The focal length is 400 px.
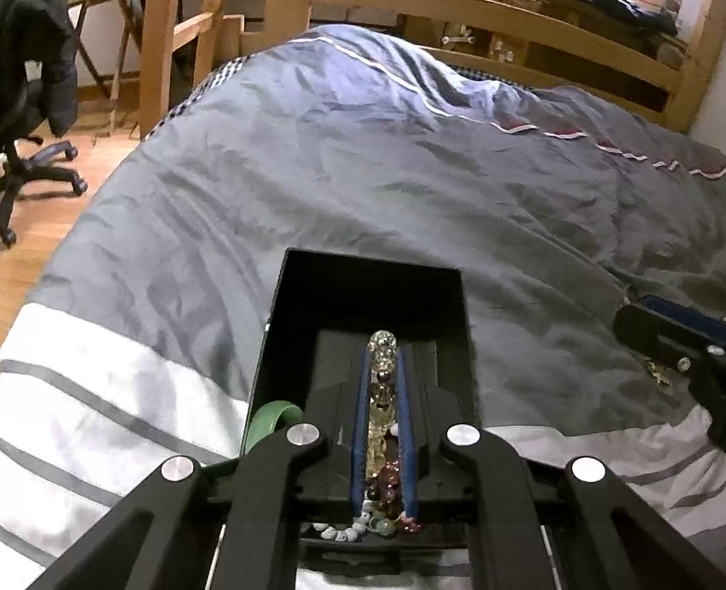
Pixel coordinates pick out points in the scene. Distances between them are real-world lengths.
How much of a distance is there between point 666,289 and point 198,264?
0.454 metres

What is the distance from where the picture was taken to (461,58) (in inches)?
29.96

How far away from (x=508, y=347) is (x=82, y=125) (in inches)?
86.27

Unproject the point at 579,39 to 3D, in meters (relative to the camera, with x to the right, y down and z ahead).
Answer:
(0.506, -0.593, 0.696)

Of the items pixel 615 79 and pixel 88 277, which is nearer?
pixel 88 277

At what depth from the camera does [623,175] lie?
0.496m

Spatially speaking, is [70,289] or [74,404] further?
[70,289]

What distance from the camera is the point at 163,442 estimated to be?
203mm

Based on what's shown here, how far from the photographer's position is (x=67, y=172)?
114.6cm

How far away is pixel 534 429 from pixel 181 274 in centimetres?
27.8

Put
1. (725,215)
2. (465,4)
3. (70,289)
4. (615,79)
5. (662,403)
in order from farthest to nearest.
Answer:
(615,79) → (465,4) → (725,215) → (662,403) → (70,289)

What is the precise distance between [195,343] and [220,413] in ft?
0.162

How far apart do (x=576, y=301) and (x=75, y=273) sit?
41.6 centimetres

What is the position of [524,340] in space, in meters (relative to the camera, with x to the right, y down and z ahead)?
(0.132, 0.039, 0.310)

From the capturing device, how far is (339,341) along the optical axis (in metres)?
0.293

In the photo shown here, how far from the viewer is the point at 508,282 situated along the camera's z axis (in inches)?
13.12

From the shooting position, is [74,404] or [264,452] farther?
[74,404]

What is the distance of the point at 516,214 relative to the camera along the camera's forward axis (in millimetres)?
395

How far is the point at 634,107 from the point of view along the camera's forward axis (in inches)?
31.67

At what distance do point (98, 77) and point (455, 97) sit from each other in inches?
85.70

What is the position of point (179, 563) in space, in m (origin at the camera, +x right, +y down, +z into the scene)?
(-0.031, 0.046, 0.051)

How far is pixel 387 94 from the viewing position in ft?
1.660

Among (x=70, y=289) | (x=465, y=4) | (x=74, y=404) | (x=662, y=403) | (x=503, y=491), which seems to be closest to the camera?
(x=503, y=491)
